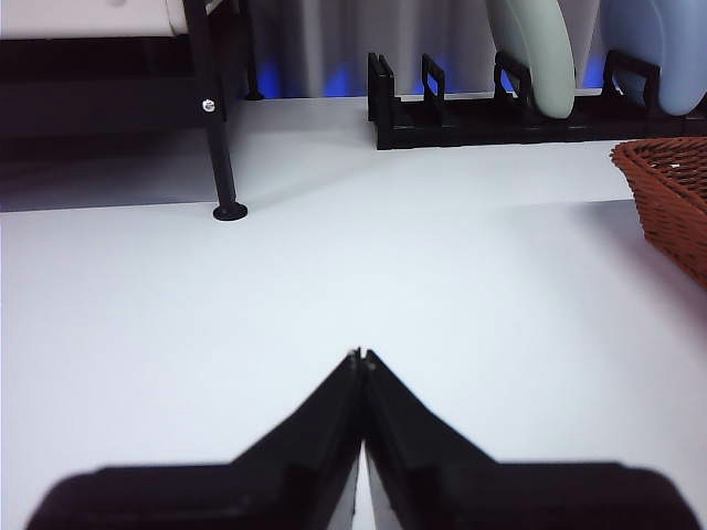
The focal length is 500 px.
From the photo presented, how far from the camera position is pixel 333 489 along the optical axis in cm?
8.5

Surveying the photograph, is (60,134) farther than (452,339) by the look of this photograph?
Yes

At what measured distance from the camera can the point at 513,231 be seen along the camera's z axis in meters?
0.402

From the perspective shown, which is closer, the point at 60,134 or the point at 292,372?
the point at 292,372

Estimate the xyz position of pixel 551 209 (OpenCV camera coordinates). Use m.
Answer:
(0.164, -0.049, 0.433)

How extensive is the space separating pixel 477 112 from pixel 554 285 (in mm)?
325

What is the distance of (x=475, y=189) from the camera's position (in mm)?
469

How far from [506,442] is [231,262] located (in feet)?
0.738

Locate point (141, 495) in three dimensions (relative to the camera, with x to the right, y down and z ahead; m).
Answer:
(-0.023, 0.024, 0.053)

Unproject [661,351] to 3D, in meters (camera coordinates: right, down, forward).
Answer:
(0.169, 0.049, 0.285)

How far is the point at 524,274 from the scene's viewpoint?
1.153ft

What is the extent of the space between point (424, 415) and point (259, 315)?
23.5cm

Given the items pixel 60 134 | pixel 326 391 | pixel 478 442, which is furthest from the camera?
pixel 60 134

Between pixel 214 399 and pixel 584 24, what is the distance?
0.725 metres

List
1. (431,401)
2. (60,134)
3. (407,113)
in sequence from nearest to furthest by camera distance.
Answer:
(431,401) → (60,134) → (407,113)

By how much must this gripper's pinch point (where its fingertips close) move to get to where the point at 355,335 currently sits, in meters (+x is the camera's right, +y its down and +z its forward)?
(-0.004, 0.015, 0.166)

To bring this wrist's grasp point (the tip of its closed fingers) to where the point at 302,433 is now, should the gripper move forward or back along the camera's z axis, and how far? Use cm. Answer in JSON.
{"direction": "back", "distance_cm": 4.6}

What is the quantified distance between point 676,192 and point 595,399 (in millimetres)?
145

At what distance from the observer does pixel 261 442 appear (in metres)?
0.085

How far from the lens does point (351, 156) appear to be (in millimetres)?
540

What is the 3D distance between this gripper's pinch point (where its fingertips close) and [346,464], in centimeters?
3.6

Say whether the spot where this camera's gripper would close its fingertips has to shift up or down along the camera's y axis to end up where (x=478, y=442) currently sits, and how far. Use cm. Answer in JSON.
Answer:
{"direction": "down", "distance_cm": 5.6}

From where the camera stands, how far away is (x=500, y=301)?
0.325 m

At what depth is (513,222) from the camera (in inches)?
16.31

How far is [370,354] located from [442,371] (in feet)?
0.504

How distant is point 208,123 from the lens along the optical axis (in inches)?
14.69

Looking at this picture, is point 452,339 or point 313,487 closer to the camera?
point 313,487
